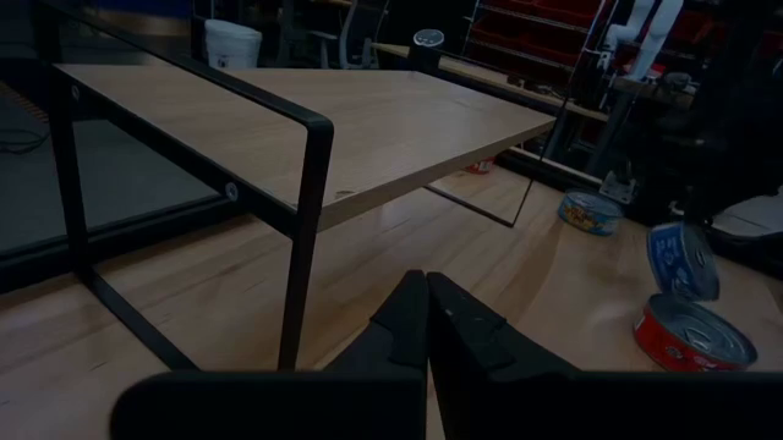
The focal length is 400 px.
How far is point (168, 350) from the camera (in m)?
0.247
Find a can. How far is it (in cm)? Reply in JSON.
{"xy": [678, 248], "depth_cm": 37.2}
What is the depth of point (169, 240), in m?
0.342
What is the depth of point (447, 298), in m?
0.086
